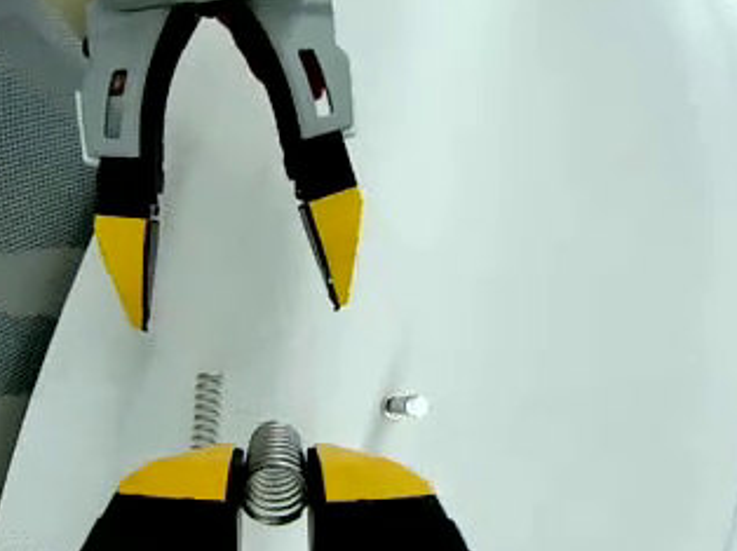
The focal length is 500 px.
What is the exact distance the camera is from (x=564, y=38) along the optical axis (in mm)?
406

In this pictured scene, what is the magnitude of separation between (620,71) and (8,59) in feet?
1.664

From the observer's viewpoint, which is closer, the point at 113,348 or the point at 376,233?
the point at 113,348

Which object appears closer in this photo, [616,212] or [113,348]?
[113,348]

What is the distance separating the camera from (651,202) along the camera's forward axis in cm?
36.9

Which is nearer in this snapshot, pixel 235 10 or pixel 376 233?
pixel 235 10

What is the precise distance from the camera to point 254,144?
13.14 inches

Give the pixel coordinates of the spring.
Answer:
(273, 467)

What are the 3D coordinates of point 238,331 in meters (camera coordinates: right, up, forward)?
(-0.080, -0.036, 0.299)

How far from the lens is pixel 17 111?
9.61 inches

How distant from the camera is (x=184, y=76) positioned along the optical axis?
342 millimetres

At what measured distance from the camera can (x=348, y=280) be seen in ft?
0.643

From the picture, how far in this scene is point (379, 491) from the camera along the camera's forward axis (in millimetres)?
92

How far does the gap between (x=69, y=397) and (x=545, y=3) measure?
0.528m

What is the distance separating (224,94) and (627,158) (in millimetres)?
338

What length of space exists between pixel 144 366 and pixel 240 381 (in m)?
0.062

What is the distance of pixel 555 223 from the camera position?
35.0cm

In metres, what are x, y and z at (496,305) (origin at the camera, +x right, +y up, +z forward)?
(0.086, -0.022, 0.327)
